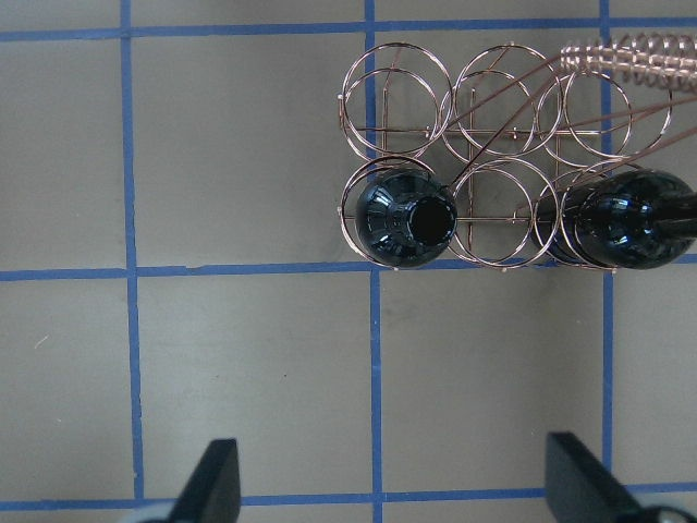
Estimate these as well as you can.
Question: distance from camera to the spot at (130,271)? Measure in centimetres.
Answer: 50.5 cm

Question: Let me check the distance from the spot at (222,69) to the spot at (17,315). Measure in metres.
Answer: 0.322 m

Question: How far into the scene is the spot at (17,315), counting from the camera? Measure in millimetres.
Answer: 506 mm

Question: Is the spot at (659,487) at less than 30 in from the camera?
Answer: Yep

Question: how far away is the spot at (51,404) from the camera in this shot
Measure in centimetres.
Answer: 50.9 cm

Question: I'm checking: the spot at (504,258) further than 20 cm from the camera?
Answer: Yep

